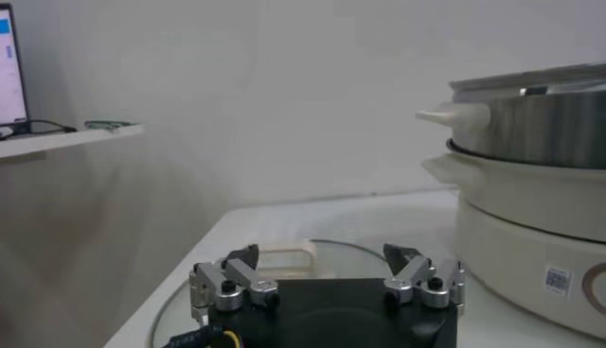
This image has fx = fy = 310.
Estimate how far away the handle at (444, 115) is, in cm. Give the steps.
True size ≈ 7.3 cm
Endpoints: (416, 115), (489, 117)
Size in pixels = √((489 - 416)² + (117 - 115)²) = 73 px
Distance from the camera = focal length · true size / size in pixels = 310 · 7.3 / 73 = 31.0 cm
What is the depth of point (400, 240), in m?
0.47
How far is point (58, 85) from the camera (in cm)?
67.5
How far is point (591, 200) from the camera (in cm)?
22.0
